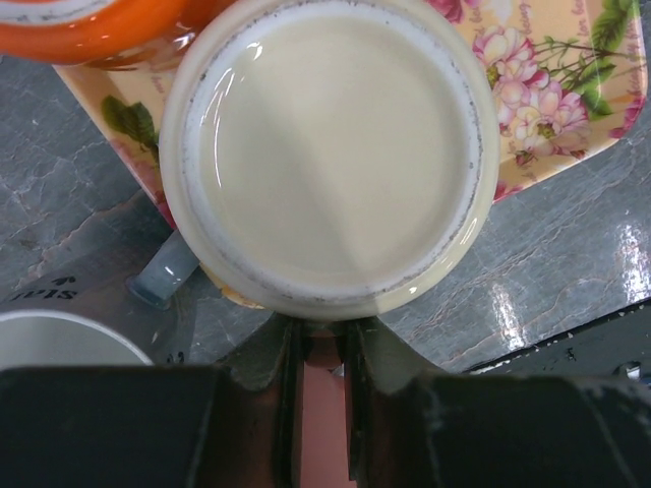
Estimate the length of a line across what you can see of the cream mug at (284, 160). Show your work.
True span: about 7.8 cm
Opposite edges: (161, 160), (497, 160)
Span in pixels = 497 - 161 = 336 px
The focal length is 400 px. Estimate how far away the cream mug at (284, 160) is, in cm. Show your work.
Distance = focal length * true span / span in pixels = 400 * 7.8 / 336 = 9.3 cm
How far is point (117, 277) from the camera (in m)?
0.138
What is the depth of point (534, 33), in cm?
16.9
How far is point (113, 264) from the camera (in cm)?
14.7
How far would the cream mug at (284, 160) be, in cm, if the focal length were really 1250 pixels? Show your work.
Distance = focal length * true span / span in pixels = 1250 * 7.8 / 336 = 29.0 cm
